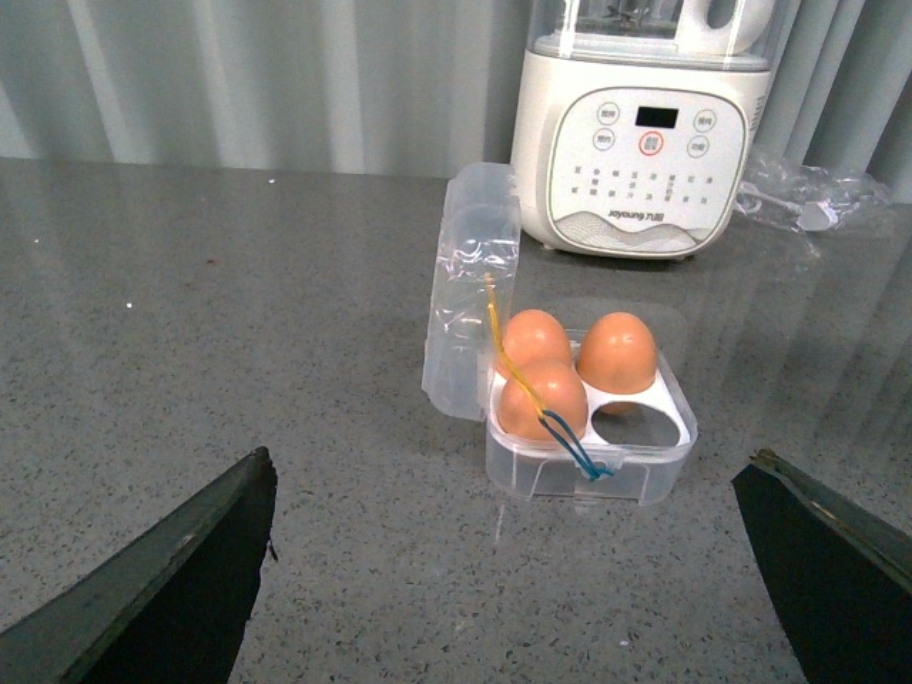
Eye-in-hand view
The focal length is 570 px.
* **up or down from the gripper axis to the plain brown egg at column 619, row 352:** down
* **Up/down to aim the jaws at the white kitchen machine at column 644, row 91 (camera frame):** up
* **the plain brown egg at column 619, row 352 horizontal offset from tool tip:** 3 inches to the right
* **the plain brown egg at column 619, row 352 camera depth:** 12 inches
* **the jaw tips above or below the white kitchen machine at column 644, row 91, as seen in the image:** below
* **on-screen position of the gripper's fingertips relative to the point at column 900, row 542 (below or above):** above
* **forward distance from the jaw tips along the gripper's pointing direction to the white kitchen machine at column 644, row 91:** 16 inches
